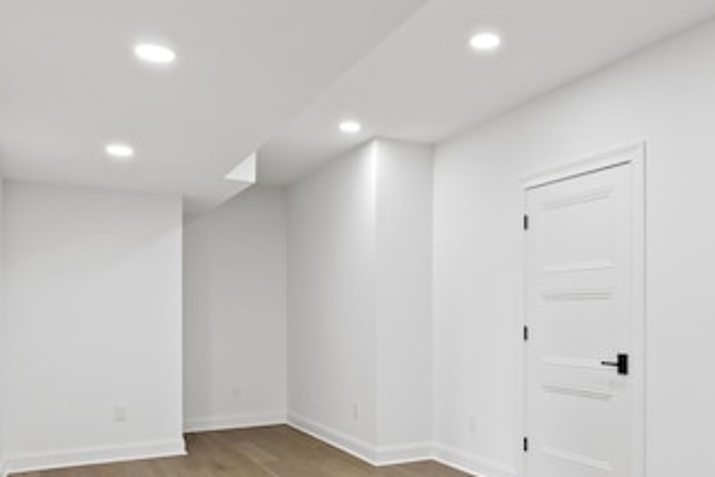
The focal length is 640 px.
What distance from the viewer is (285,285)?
723 cm

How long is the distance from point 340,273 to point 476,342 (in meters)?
1.57

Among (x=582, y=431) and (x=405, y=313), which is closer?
(x=582, y=431)

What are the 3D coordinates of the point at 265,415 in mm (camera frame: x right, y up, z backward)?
(-984, -1960, -6918)

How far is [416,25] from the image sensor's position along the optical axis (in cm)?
323

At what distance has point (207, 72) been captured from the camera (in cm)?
294

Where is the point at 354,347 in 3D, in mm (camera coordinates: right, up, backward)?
(-12, -946, -5415)

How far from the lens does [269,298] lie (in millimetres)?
7169

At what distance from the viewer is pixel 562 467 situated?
3.69 metres

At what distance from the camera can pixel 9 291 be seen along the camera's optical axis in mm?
5233

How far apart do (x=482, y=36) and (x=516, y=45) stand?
0.21 meters

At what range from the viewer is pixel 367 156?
17.3 feet

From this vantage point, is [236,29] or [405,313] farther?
[405,313]

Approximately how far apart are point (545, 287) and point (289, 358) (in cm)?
376

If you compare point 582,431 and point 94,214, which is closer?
point 582,431

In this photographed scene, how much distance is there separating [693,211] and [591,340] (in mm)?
961

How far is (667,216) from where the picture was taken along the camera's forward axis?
3.17m

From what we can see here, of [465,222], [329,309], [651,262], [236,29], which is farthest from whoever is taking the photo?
[329,309]

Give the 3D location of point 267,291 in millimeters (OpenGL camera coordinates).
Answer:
(-957, -620, -7162)

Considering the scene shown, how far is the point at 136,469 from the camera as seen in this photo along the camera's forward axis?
502 centimetres

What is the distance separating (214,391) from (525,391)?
382 cm

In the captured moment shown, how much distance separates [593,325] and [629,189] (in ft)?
2.61

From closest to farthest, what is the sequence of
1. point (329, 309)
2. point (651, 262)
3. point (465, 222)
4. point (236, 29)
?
point (236, 29)
point (651, 262)
point (465, 222)
point (329, 309)
